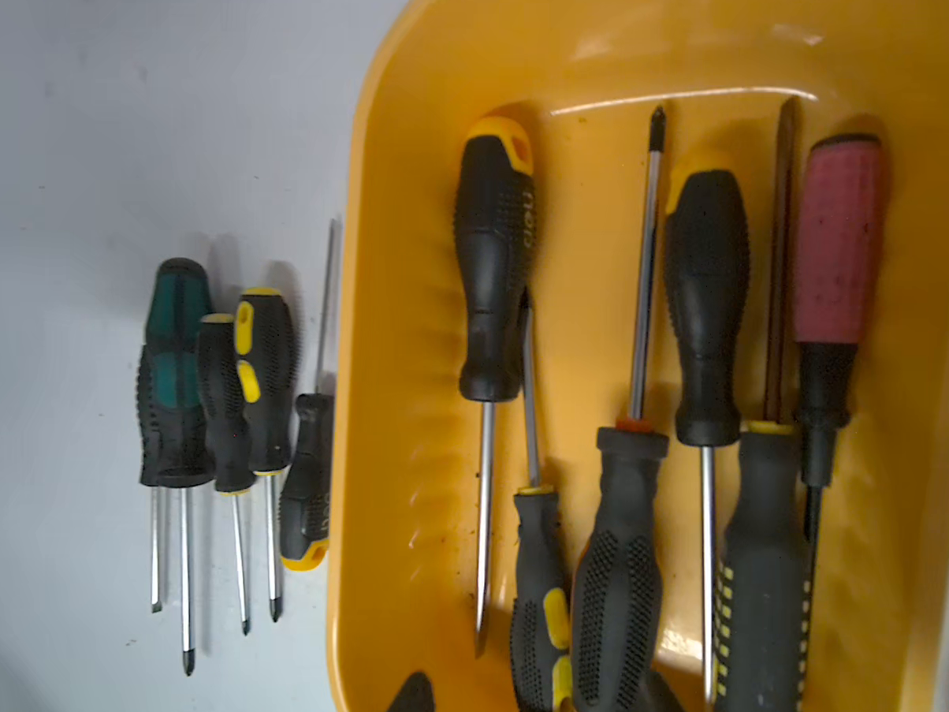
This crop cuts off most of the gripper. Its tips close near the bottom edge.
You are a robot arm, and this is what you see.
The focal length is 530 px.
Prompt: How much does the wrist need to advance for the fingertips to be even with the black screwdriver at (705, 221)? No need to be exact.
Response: approx. 11 cm

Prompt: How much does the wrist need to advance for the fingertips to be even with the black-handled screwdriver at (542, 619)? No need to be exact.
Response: approx. 7 cm

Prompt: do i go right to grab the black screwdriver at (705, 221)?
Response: yes

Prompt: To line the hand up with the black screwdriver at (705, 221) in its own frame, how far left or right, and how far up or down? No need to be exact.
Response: 5 cm right, 6 cm up

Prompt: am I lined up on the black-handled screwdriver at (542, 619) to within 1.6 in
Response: no

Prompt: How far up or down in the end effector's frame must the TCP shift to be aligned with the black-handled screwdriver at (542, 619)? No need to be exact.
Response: 6 cm down

